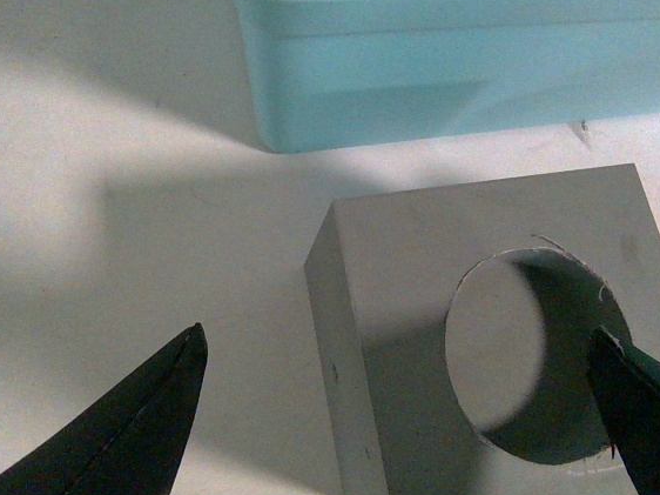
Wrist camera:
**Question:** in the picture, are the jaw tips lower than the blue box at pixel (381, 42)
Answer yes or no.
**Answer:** yes

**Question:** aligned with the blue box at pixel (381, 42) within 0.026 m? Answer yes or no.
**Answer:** no

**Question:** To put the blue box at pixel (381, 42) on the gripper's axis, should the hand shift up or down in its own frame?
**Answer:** up

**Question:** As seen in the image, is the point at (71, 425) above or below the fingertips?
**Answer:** below

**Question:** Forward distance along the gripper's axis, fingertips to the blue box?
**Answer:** about 0.06 m

